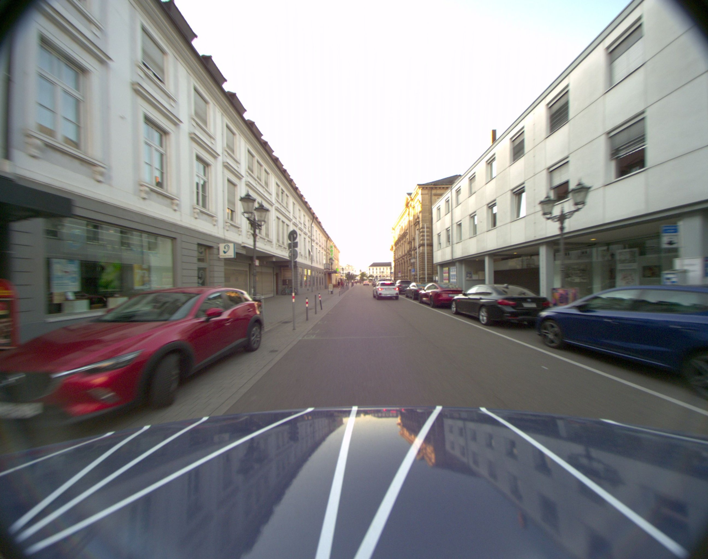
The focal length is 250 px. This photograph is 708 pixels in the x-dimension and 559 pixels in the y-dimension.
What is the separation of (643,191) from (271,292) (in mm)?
25401

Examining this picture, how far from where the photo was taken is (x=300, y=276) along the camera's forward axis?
29012mm

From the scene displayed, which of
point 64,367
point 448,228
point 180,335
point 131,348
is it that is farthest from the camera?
point 448,228

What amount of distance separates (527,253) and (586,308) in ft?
54.8

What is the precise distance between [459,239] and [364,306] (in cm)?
1548

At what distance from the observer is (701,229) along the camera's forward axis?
25.3ft

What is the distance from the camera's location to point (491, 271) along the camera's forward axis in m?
20.4

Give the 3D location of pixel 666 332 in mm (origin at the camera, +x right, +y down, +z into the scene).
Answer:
(4312, 700, 3449)

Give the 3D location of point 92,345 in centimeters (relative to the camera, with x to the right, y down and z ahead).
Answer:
(-323, 77, 306)

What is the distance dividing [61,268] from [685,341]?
12.3 meters

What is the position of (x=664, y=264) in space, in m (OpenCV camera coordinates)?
(15.72, -0.91, 12.65)

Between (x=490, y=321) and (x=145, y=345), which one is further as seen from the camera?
(x=490, y=321)

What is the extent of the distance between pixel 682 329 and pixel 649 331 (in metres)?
0.35

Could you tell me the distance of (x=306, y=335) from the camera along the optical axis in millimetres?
7847

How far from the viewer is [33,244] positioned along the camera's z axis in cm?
541

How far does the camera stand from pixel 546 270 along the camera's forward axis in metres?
14.1

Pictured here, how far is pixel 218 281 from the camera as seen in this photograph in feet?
40.6

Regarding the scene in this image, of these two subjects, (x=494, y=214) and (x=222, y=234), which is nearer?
(x=222, y=234)

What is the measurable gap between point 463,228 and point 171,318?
81.7 feet

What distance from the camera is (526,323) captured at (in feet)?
24.0

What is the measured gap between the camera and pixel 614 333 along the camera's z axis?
4131 millimetres

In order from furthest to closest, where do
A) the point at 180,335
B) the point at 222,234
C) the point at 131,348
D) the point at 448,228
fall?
the point at 448,228 → the point at 222,234 → the point at 180,335 → the point at 131,348

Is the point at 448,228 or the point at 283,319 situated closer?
the point at 283,319
